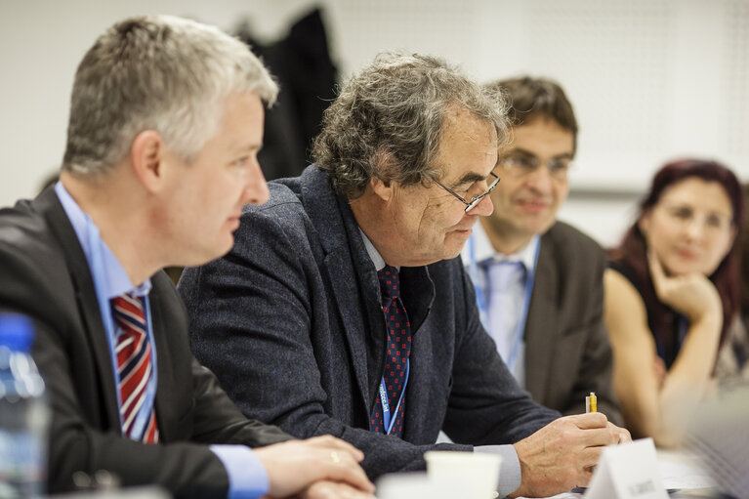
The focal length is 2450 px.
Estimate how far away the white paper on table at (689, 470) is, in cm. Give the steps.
Edge pixels: (657, 451), (714, 486)
Real span ≈ 6.7 cm
Span in the image = √((714 − 657)² + (486 − 451)²) = 67 px
Depth = focal length × real span ÷ span in the image = 2450 × 6.7 ÷ 67 = 245.0 cm
